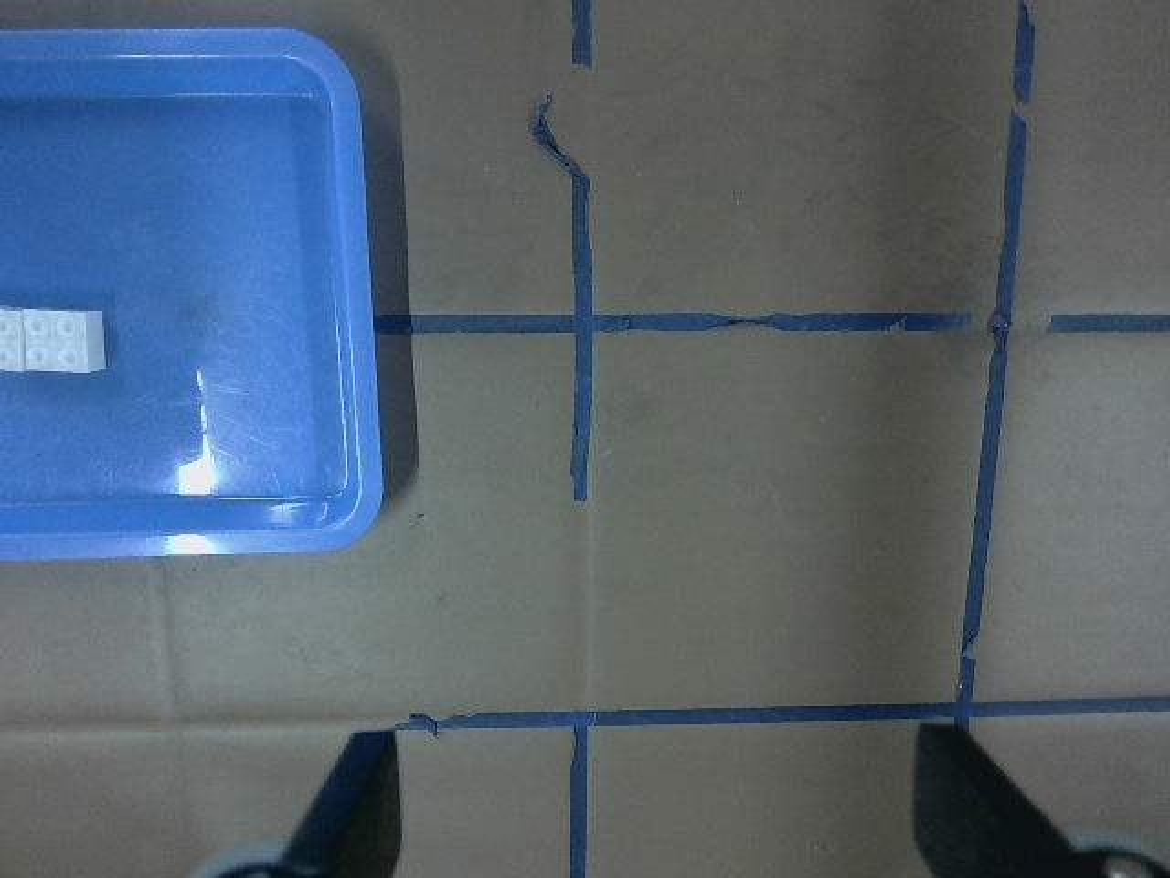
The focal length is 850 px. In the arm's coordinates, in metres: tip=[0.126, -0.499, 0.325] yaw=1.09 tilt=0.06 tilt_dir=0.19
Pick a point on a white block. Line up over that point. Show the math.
White block: at (10, 319)
Spot straight below the gripper: (591, 462)
Error right in the image ≈ -0.302 m
Error up in the image ≈ 0.086 m
Image right, in the arm's axes = (cos(yaw), sin(yaw)) = (cos(1.09), sin(1.09)) = (0.462, 0.887)
Image up, in the arm's axes = (-sin(yaw), cos(yaw)) = (-0.887, 0.462)
Move = error right × image right + error up × image up = -0.302 × (0.462, 0.887) + 0.086 × (-0.887, 0.462) = (-0.216, -0.228) m
New position = tip + move = (0.126, -0.499) + (-0.216, -0.228) = (-0.090, -0.727) m
Distance to move = √((-0.216)² + (-0.228)²) = 0.314 m
Lined up already (within 0.02 m)? 0.314 ≥ 0.02, so no
